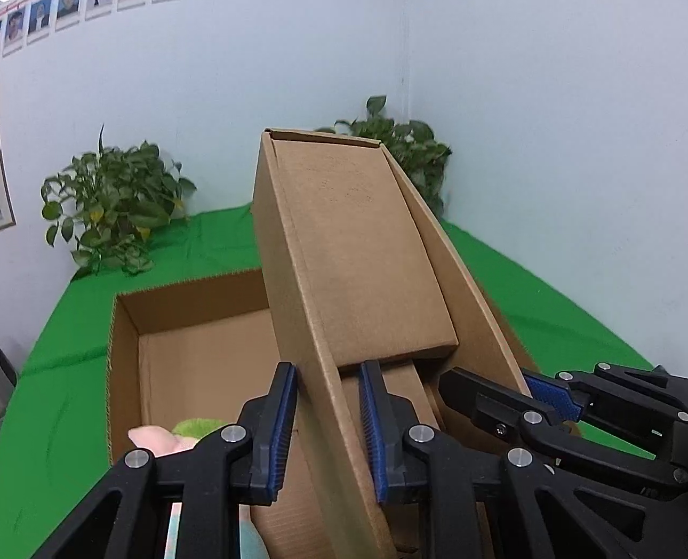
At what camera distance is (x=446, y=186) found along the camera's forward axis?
105.9 cm

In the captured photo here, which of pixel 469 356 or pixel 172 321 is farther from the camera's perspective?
pixel 172 321

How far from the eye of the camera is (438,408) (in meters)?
0.153

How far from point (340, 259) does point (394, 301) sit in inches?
1.23

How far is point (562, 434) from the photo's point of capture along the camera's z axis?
0.080 meters

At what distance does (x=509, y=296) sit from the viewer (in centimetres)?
67.3

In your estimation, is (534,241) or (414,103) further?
(414,103)

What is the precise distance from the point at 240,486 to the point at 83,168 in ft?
3.506

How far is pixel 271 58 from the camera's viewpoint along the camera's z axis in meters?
0.911

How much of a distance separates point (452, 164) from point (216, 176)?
81.0 centimetres

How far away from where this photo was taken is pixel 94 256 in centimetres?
74.4

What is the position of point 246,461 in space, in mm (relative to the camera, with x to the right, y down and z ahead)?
(-24, 45, 70)

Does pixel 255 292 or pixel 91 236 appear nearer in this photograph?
pixel 255 292

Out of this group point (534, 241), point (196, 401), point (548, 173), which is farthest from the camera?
point (534, 241)

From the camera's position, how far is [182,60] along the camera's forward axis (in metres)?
0.805

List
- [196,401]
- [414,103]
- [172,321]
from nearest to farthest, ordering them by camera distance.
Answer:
[196,401] < [172,321] < [414,103]

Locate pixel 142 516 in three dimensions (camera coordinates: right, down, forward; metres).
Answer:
(-0.042, 0.050, 0.045)

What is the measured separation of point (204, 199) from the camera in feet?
3.557

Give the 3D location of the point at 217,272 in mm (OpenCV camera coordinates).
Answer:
(-307, -17, 757)

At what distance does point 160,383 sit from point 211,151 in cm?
92.0

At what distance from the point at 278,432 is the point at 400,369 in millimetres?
76

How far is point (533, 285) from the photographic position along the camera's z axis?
71.7cm

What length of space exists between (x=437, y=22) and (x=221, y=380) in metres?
1.209
